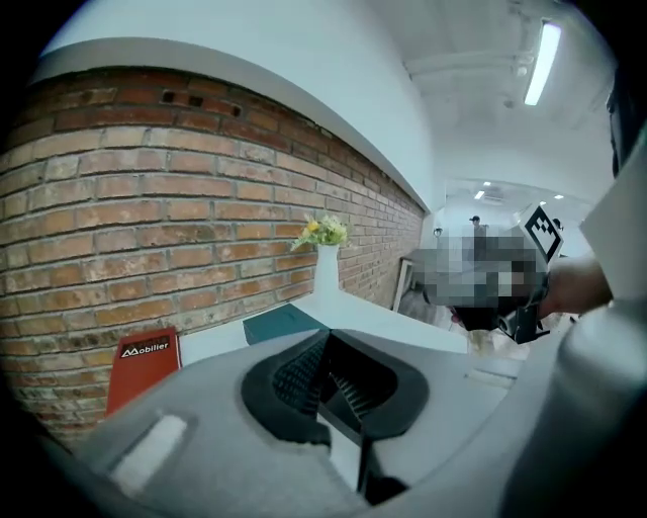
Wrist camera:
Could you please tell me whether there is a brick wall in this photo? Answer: Yes, there is a brick wall.
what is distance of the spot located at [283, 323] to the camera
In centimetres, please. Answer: Approx. 35.4cm
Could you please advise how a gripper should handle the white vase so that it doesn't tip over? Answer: Grip it gently and keep it upright.
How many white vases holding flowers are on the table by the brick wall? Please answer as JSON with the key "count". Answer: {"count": 1}
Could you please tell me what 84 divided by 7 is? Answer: It is 12.
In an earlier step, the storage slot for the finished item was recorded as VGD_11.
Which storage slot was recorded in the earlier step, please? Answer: Slot VGD_11
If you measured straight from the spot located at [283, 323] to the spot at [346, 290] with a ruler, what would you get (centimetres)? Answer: Approx. 59.4cm
